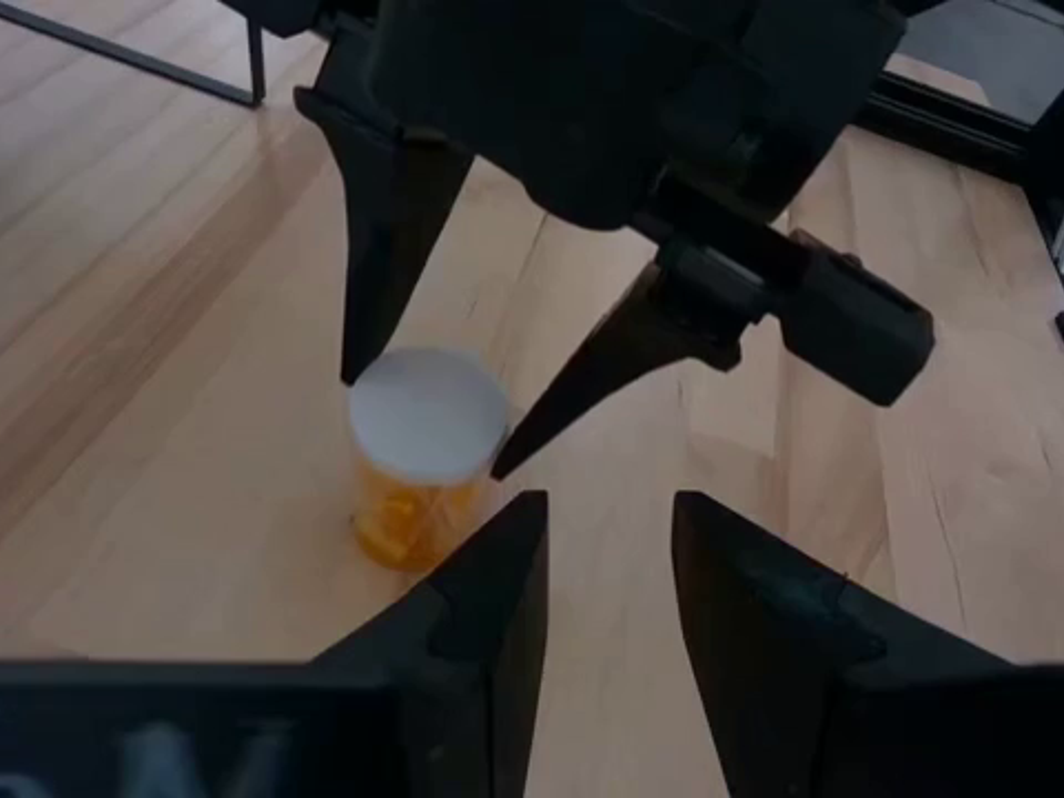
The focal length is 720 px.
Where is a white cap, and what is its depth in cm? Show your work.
Location: (428, 408)
Endpoints: (351, 416), (506, 416)
Apparent size = 506 − 351 = 155 px
True size ≈ 4.3 cm
Depth = focal length × true size / apparent size = 720 × 4.3 / 155 = 20.0 cm
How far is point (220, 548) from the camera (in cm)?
22.8
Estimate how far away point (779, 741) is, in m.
0.07
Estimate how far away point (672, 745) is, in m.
0.22
